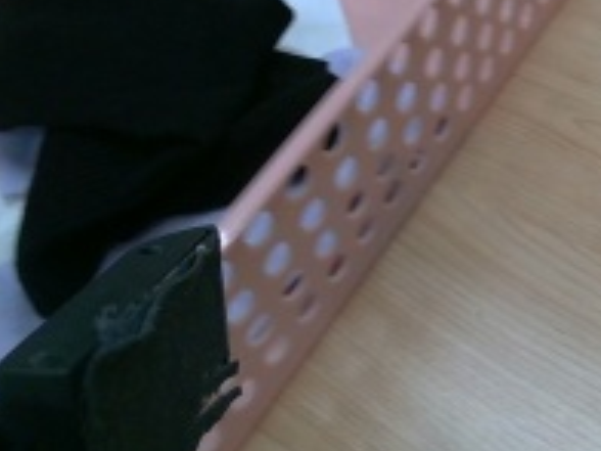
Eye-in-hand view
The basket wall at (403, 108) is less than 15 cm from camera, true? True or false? False.
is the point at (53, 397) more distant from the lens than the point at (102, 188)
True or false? False.
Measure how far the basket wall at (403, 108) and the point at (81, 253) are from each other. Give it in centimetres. 11.2
